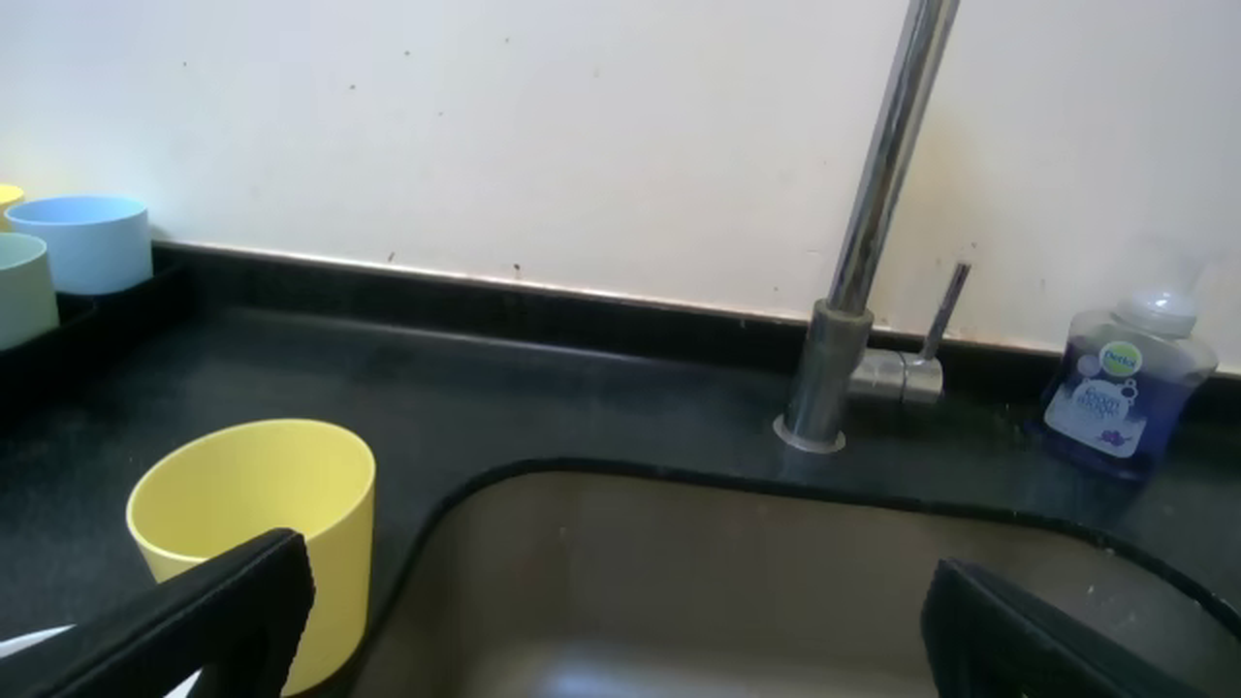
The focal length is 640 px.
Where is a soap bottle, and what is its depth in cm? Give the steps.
Location: (1135, 365)
Opposite edges: (1096, 468), (1164, 291)
Apparent size = sqrt((1164 - 1096)**2 + (468 - 291)**2) = 190 px
Actual size ~ 12.9 cm
Depth = focal length * actual size / apparent size = 640 * 12.9 / 190 = 43.5 cm
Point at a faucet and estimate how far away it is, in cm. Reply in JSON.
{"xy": [846, 369], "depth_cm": 40.0}
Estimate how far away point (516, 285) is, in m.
0.505
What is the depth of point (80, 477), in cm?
34.0
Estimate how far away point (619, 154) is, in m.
0.467
